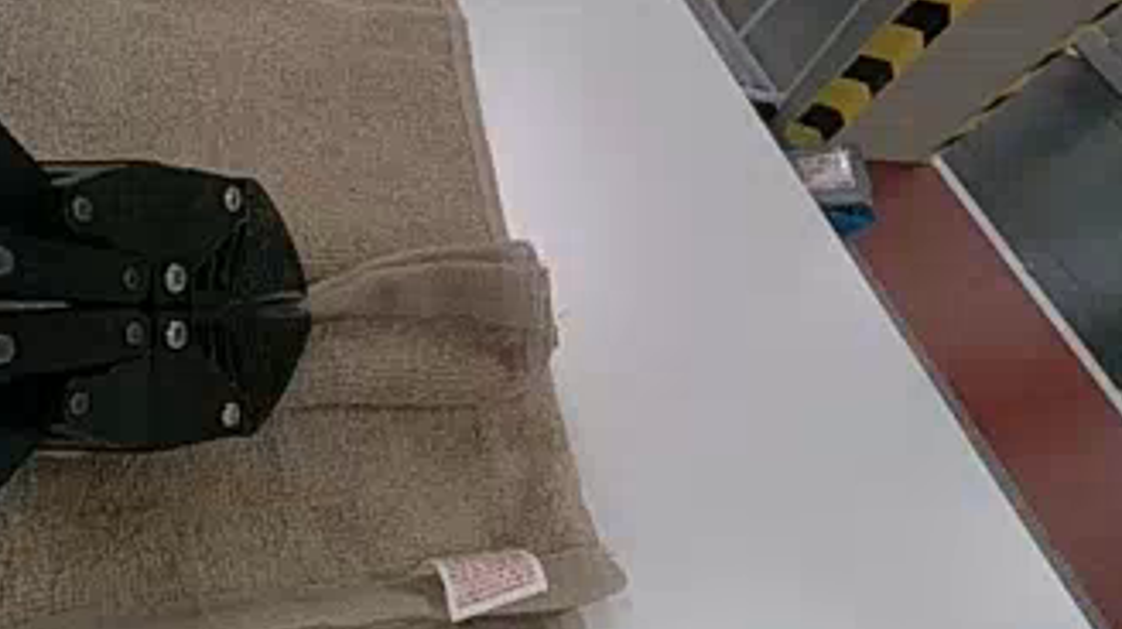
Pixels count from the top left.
What's the camera's distance to the towel seen at (135, 579)?
=> Roughly 176 mm.
Width across the small white tag seen at (490, 579), please.
=> Roughly 15 mm.
How far does the towel seen at (135, 579) sit from the small white tag seen at (490, 579)?
=> Roughly 88 mm.
Camera distance of the small white tag seen at (490, 579)?
=> Roughly 205 mm.
